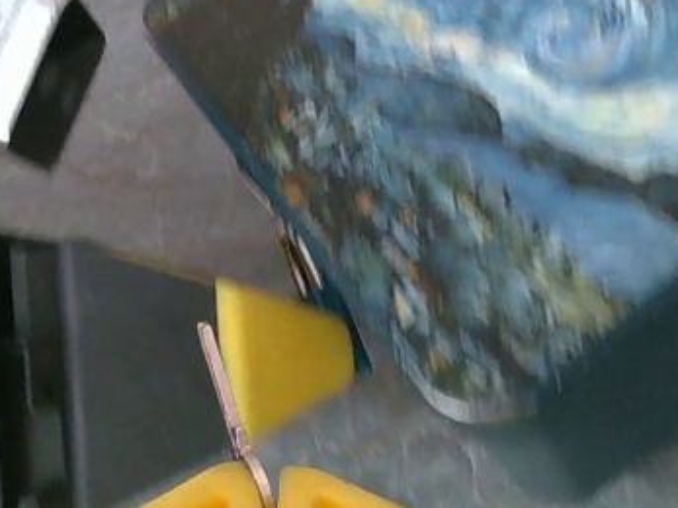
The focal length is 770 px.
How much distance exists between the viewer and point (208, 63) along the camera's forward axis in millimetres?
209

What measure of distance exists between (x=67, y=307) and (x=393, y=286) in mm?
68

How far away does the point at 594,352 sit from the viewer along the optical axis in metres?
0.13

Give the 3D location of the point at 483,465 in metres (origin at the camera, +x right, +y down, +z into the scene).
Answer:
(0.040, 0.059, 0.221)

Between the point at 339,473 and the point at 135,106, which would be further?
the point at 135,106

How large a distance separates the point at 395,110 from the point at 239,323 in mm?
58

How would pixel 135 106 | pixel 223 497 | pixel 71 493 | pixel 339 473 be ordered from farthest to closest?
pixel 135 106, pixel 339 473, pixel 71 493, pixel 223 497

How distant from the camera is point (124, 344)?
156 millimetres

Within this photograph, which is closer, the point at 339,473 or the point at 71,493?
the point at 71,493

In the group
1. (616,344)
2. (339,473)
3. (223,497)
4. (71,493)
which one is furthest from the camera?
(339,473)

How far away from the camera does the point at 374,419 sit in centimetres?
24.5

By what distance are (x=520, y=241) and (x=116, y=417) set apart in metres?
0.09

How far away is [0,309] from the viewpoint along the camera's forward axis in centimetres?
15.9

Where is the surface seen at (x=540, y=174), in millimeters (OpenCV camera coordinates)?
(37, -15, 146)

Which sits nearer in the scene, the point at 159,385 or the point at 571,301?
the point at 571,301

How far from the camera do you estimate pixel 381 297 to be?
15.0 cm

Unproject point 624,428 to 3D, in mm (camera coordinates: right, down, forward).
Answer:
(57, 35, 161)

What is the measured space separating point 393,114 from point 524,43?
31 mm

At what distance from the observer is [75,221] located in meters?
0.37

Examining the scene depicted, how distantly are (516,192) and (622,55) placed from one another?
0.04 metres

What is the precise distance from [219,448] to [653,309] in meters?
0.09

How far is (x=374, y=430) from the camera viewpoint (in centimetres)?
24.3

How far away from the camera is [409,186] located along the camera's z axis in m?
0.16
